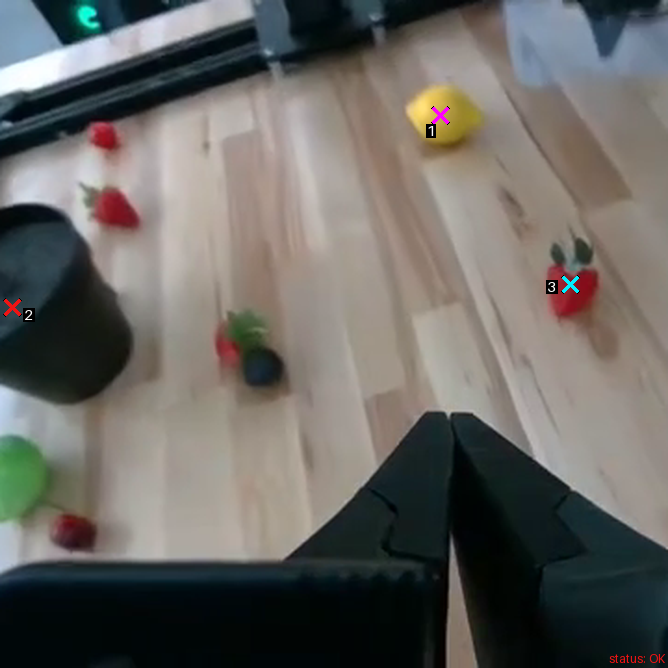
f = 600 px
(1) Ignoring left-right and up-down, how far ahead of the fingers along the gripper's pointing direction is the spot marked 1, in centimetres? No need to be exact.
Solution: 39 cm
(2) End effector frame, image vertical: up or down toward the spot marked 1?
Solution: up
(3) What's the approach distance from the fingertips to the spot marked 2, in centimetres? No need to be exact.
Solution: 25 cm
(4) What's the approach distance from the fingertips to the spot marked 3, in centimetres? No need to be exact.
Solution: 25 cm
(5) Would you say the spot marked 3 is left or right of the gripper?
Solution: right
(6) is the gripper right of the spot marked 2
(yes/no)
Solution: yes
